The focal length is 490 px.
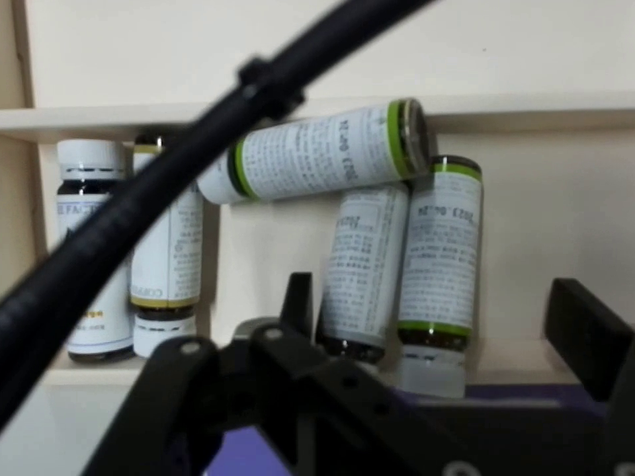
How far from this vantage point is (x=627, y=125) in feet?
0.557

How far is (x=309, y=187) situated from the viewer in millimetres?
163

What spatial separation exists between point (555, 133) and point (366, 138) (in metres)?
0.079

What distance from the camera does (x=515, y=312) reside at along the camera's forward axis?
185 mm

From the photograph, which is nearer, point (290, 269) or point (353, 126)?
point (353, 126)

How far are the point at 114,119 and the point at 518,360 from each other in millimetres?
174

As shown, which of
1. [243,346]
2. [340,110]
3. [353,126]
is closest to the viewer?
[243,346]

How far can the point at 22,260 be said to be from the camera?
18.1 cm

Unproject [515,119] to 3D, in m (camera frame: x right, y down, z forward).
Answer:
(0.069, -0.041, 0.166)

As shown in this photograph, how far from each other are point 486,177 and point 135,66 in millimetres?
140

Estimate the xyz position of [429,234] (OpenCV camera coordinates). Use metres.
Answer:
(0.038, -0.001, 0.162)

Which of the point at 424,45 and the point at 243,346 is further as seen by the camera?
the point at 424,45

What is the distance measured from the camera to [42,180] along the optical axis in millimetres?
191

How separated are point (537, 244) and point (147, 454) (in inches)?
6.05

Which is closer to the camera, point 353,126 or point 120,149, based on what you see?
point 353,126

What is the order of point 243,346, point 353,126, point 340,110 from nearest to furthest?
1. point 243,346
2. point 353,126
3. point 340,110

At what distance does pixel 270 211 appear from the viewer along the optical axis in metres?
0.190

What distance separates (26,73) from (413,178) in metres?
0.153

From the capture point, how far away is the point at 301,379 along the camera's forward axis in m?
0.095

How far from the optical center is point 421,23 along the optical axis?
0.580ft

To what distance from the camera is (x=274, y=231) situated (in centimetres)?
19.1

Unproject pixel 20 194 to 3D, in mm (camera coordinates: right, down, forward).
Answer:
(-108, -16, 183)

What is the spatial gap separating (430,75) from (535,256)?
7.9cm
